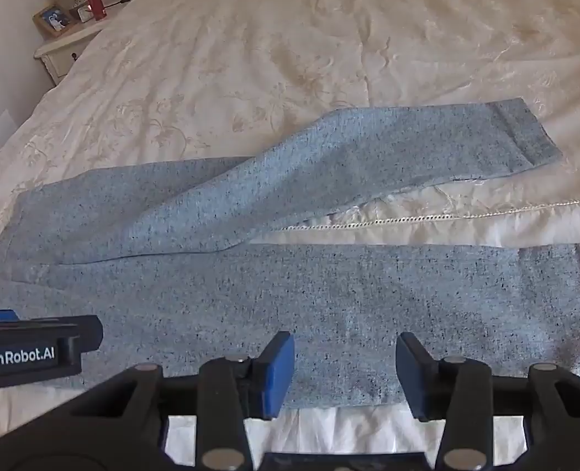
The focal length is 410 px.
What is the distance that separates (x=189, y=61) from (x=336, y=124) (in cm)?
48.7

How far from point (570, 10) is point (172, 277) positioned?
3.386ft

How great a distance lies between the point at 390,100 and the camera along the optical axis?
60.8cm

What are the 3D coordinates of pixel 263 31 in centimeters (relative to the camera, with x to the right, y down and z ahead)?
(-7.4, -47.9, 88.8)

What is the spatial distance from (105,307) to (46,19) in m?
2.060

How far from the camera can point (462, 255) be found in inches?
15.82

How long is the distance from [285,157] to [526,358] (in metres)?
0.375

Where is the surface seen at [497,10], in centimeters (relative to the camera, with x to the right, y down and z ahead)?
(47.5, -54.6, 78.0)

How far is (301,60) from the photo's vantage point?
74.4 centimetres

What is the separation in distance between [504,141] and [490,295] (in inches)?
9.94

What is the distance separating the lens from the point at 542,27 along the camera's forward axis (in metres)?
0.685

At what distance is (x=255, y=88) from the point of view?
2.318ft

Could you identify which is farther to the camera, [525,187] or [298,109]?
[298,109]

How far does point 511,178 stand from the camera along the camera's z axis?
0.459 metres

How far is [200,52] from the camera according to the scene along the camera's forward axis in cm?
88.6

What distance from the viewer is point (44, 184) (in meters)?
0.675

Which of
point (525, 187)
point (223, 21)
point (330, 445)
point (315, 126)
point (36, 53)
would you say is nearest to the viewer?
point (330, 445)

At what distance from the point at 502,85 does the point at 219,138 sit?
1.543 ft

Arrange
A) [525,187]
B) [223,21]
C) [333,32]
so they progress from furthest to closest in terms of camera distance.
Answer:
1. [223,21]
2. [333,32]
3. [525,187]

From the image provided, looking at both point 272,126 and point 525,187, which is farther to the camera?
point 272,126

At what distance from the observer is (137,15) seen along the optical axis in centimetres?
128.7

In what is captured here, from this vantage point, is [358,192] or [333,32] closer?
[358,192]

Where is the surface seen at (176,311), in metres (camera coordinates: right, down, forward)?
(-0.129, 0.083, 0.444)
